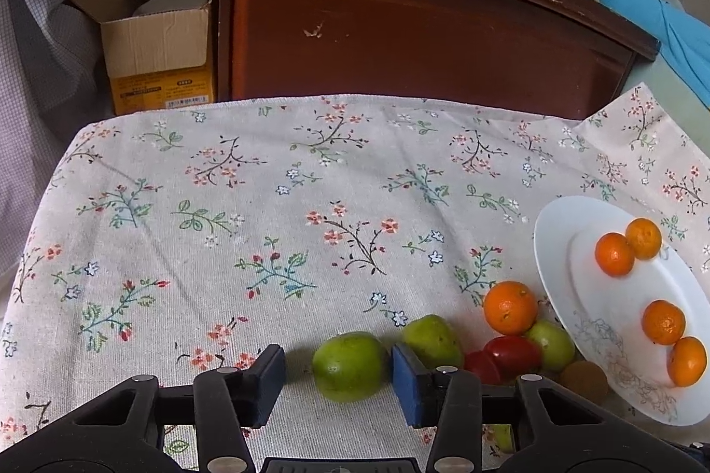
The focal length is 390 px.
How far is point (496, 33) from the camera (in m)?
0.290
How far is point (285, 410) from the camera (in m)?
0.156
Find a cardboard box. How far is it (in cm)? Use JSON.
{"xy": [158, 53], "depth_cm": 35.0}
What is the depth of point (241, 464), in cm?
6.1
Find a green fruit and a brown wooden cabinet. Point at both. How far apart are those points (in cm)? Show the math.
Green fruit: pixel (349, 366), depth ≈ 14.8 cm
Brown wooden cabinet: pixel (418, 32), depth ≈ 28.4 cm
Offset in the image plane ≈ 24.4 cm
Depth offset = 28.4 - 14.8 = 13.6 cm
Straight-line distance = sqrt(offset in the image plane^2 + depth offset^2) = sqrt(24.4^2 + 13.6^2) = 27.9 cm
